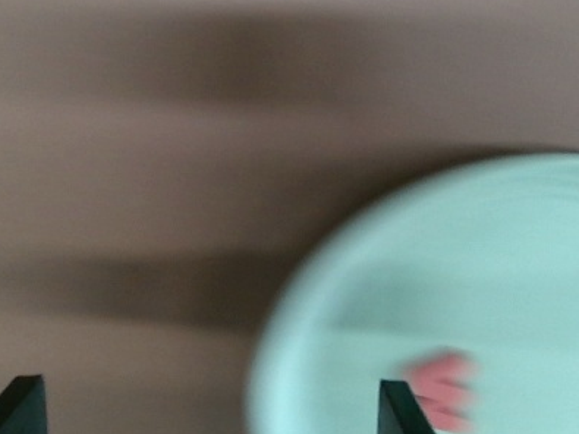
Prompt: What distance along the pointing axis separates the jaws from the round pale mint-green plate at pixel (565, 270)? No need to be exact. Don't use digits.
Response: fifty-one millimetres

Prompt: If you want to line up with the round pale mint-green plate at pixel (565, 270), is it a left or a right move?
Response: right

